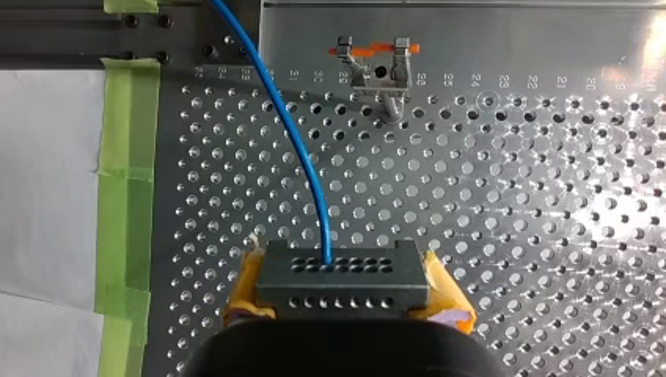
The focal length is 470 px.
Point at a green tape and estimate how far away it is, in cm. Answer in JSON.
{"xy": [126, 195], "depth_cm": 40.3}
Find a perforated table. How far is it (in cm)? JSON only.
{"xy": [596, 157], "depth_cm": 34.3}
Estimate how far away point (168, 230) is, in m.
0.397
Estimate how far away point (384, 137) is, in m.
0.366
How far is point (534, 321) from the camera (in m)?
0.353
